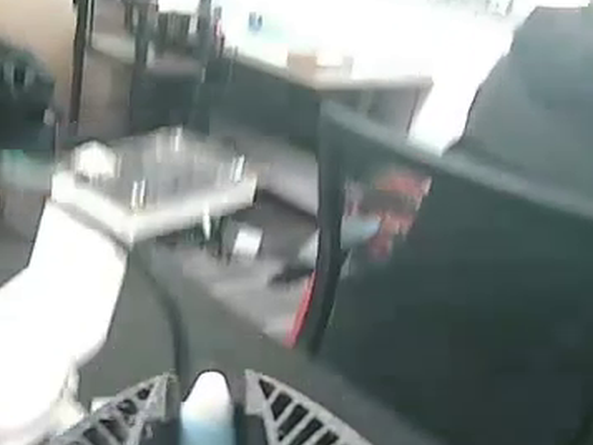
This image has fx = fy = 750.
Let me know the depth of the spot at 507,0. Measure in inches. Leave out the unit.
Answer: 86.6
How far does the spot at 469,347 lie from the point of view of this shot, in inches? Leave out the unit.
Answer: 32.3
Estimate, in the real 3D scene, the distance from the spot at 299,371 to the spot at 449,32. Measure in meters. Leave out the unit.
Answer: 1.864
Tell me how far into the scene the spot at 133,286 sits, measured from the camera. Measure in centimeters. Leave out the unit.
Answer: 71.1
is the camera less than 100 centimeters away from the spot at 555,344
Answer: yes
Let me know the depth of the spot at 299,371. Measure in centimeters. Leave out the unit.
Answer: 62.7
